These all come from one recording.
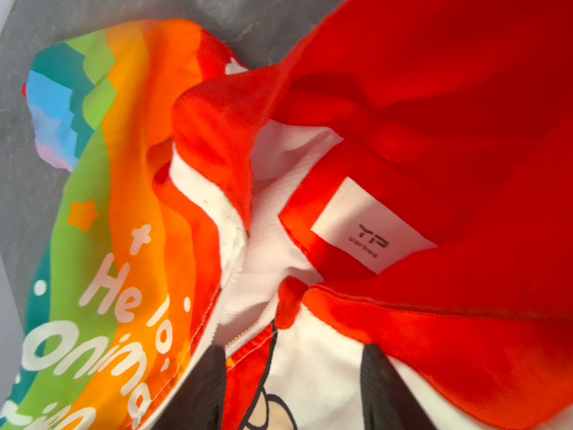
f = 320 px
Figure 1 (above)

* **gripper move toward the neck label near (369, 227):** 3.5cm right, 0.9cm up, 5.2cm forward
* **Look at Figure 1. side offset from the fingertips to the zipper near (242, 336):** 2.7cm left
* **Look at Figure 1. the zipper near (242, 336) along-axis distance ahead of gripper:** 6.1cm
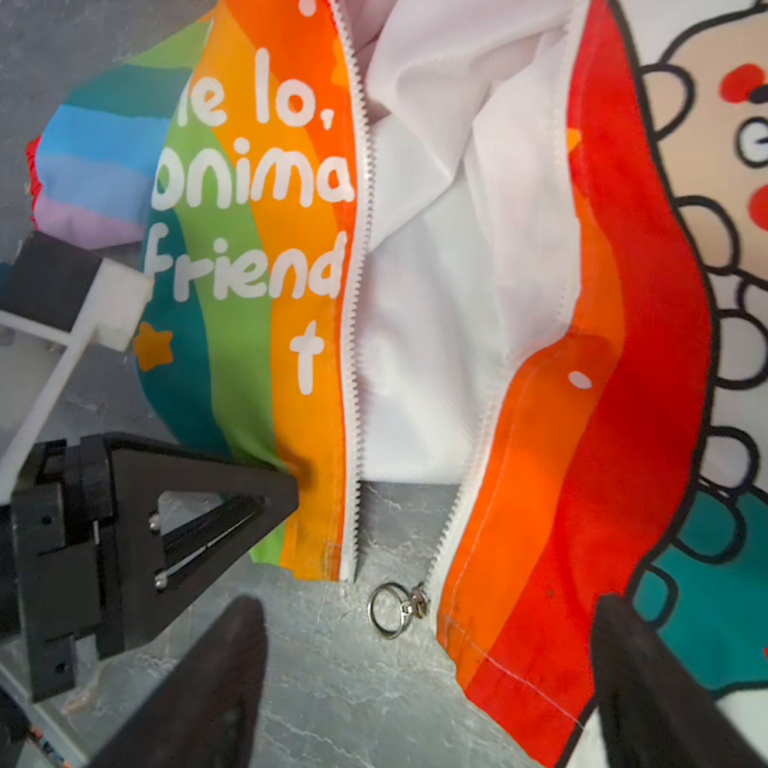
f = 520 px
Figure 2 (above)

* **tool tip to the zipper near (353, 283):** 17.3cm
